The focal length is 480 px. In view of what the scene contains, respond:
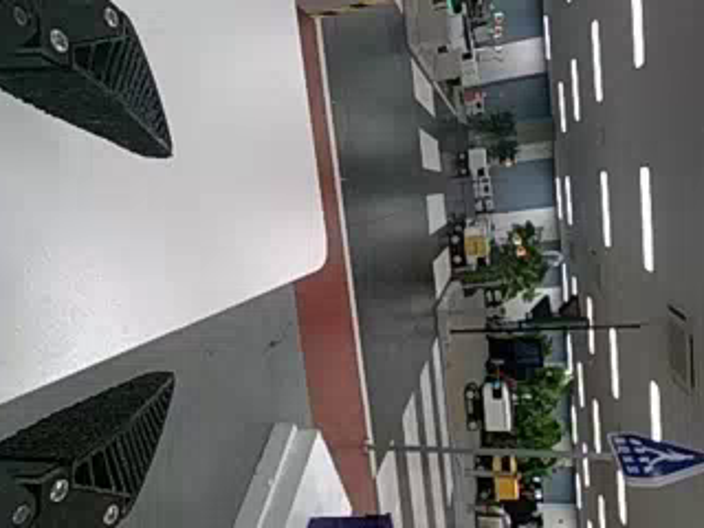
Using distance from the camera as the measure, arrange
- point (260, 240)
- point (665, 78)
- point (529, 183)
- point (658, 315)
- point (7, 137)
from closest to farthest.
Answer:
1. point (7, 137)
2. point (260, 240)
3. point (665, 78)
4. point (658, 315)
5. point (529, 183)

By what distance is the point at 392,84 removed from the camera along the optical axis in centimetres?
516.3

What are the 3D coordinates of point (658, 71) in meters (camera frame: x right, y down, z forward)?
(3.265, -2.051, 4.996)

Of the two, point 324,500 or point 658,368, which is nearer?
point 324,500

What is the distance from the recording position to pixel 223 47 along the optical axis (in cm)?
44.8

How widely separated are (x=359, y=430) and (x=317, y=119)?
2.091 m

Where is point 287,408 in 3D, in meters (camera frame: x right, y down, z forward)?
(-0.307, 0.682, 2.264)

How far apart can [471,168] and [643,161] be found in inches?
240.02

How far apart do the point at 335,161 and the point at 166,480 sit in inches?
89.30

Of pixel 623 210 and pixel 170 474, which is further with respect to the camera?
pixel 623 210

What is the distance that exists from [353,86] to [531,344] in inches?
331.85

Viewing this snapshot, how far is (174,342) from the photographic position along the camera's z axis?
5.141 ft

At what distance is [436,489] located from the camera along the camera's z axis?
550.9 centimetres

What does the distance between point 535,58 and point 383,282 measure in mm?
9129

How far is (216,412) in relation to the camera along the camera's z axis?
68.87 inches

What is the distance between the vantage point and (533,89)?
434.81 inches

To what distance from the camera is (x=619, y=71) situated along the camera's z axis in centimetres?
656.1

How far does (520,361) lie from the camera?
34.525 feet

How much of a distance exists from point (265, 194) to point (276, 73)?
153mm

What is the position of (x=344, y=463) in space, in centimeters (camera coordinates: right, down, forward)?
(-5.1, 129.7, 310.9)

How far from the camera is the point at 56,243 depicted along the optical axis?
274mm

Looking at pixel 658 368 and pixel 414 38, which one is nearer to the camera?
pixel 658 368

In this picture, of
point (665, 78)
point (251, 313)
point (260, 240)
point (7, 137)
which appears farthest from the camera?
point (665, 78)
